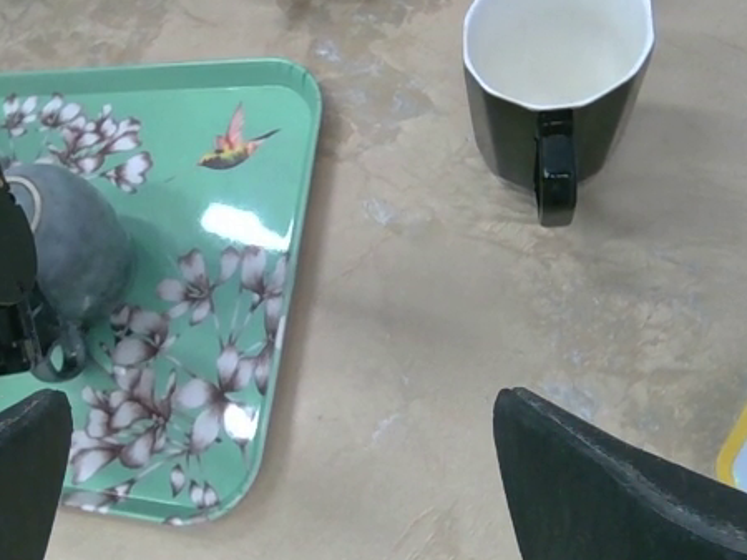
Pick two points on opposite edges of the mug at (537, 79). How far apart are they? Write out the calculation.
True span ≈ 8.0 cm
Edge pixels: (463, 51), (628, 113)
Span in the image = √((628 − 463)² + (113 − 51)²) = 176 px
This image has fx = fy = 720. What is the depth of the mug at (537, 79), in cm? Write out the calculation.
Distance = focal length × true span / span in the image = 720 × 8.0 / 176 = 32.7 cm
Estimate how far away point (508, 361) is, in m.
0.39
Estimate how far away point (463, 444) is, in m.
0.39
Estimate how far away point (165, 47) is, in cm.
54.1
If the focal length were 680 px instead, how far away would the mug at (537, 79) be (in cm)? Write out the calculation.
Distance = focal length × true span / span in the image = 680 × 8.0 / 176 = 30.9 cm
